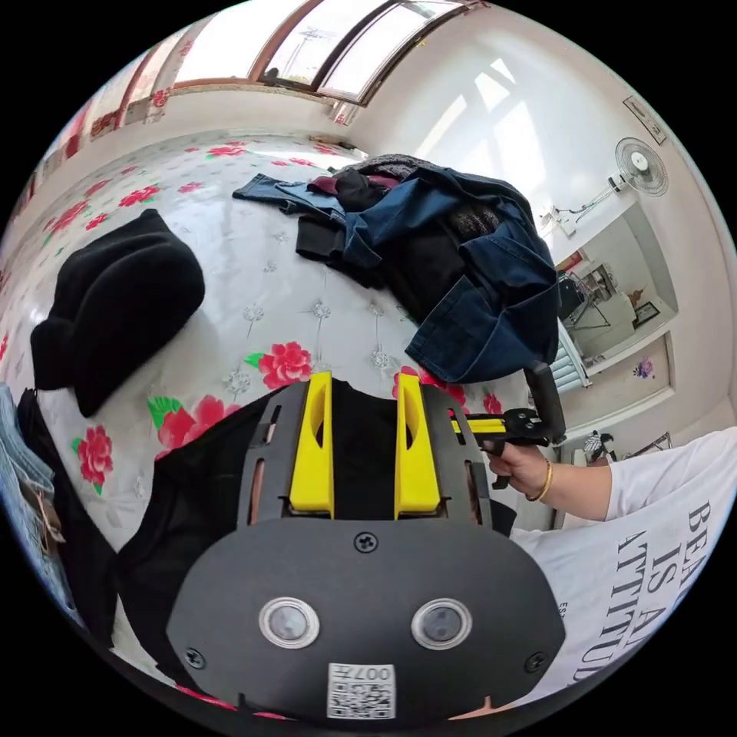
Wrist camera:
pixel (x=219, y=369) depth value: 26 centimeters
pixel (x=529, y=340) distance from lens: 45 centimeters
pixel (x=477, y=349) depth (from camera): 42 centimeters
nearest to cam (pixel (x=375, y=356)|pixel (x=466, y=550)): Pixel (x=466, y=550)
pixel (x=357, y=409) distance from lens: 32 centimeters
camera-to-pixel (x=240, y=266) distance: 34 centimeters
